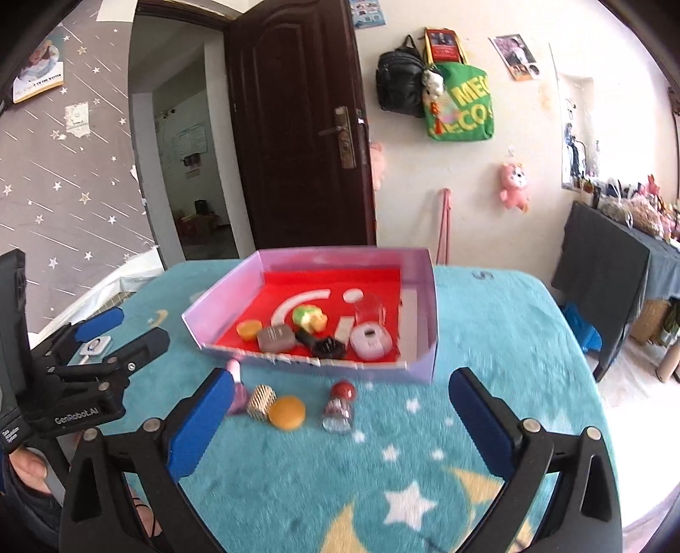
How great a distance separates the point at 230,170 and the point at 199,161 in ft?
10.298

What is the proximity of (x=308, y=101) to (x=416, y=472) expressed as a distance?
1215 millimetres

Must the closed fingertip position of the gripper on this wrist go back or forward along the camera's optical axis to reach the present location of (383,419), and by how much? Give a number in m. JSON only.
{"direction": "forward", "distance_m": 0.105}

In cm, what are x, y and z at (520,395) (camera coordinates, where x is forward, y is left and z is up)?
(22.0, -19.7, -10.9)

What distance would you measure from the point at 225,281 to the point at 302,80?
3.279ft

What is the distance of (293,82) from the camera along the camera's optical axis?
852 mm

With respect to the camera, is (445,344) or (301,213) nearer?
(445,344)

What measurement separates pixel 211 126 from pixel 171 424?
1.838m

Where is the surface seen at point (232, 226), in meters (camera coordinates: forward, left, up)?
(1.644, 0.744, 0.473)

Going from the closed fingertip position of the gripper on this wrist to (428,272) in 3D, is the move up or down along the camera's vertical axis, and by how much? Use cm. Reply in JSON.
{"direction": "up", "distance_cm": 7.0}

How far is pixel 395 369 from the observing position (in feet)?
0.807

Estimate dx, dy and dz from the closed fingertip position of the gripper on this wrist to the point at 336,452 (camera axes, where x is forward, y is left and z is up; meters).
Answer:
(0.079, 0.005, -0.108)

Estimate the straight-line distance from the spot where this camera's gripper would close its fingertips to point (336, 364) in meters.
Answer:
0.132

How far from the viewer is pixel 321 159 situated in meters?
1.010

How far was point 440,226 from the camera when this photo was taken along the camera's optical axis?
4.175 ft

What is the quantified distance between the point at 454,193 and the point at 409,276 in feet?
3.251

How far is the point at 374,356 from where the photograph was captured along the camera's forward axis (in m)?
0.292

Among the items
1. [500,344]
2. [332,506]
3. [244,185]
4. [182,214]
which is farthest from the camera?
[182,214]

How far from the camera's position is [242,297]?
43.5 centimetres

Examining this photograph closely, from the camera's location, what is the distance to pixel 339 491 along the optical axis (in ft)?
0.571

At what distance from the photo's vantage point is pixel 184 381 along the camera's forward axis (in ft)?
0.973

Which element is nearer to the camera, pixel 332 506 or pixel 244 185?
pixel 332 506

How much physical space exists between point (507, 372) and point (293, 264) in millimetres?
391

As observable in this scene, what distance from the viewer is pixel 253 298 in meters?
0.461

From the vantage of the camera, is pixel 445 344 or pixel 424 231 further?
pixel 424 231

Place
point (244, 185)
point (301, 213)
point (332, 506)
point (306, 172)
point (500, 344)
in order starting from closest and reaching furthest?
point (332, 506)
point (500, 344)
point (306, 172)
point (301, 213)
point (244, 185)

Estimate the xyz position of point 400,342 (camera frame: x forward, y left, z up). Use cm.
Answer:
(32.6, -7.6, -6.1)
